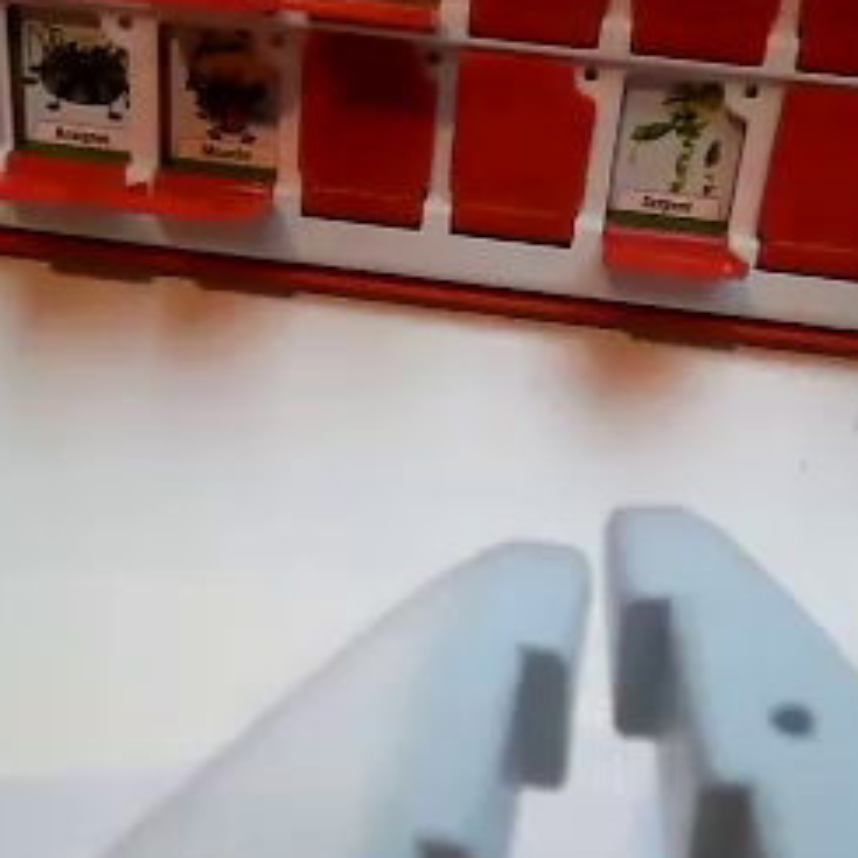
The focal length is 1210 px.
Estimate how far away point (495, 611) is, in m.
0.09
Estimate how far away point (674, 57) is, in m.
0.23
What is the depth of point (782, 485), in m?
0.25
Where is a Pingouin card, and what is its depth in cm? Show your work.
Pixel: (64, 57)
Edge pixels: (70, 15), (70, 152)
Size in the image = 152 − 15 = 137 px
True size ≈ 2.8 cm
Depth = focal length × true size ÷ size in the image = 1210 × 2.8 ÷ 137 = 24.7 cm
